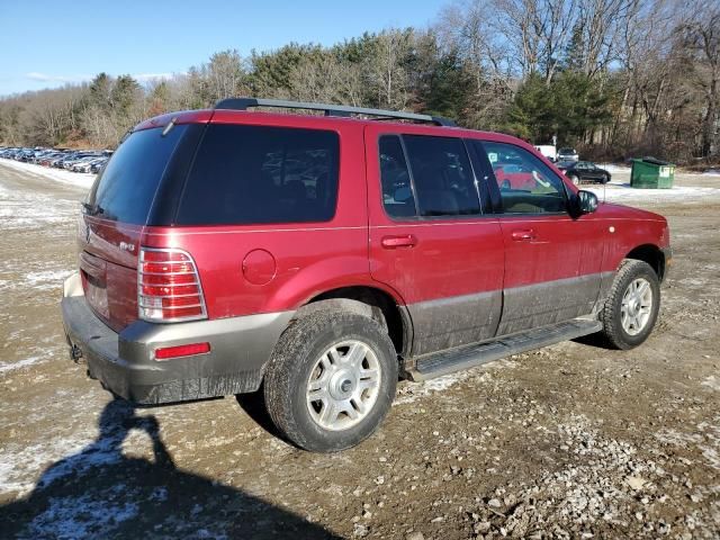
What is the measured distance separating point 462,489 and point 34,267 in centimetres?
798

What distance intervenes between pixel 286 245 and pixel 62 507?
1.69 meters

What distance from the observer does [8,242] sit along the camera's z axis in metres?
11.1

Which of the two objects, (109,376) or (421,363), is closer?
(109,376)

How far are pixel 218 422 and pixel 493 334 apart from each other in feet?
6.53

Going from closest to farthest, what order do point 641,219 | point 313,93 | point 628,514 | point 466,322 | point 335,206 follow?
point 628,514 < point 335,206 < point 466,322 < point 641,219 < point 313,93

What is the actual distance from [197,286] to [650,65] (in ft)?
209

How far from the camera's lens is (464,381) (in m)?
4.29

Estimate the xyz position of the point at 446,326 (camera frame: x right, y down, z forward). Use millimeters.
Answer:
(571, 377, 3744)

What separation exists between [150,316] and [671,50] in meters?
63.2

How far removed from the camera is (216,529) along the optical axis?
8.57 feet

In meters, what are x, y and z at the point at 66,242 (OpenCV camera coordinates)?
(-5.73, -0.54, 11.04)

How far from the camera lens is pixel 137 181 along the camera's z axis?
310 centimetres

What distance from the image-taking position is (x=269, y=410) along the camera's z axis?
315 centimetres

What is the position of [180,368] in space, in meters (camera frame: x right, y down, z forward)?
(-0.89, 0.49, 2.81)

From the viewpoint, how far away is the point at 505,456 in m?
3.25

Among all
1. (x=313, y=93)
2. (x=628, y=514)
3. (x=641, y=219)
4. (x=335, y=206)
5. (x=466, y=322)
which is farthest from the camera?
(x=313, y=93)

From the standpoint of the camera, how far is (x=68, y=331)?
3535 millimetres

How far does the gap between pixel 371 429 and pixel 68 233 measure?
1117 centimetres

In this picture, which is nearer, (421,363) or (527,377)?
(421,363)

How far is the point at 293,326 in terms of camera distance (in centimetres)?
314

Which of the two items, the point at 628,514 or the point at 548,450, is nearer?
the point at 628,514

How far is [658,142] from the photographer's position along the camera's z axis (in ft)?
164
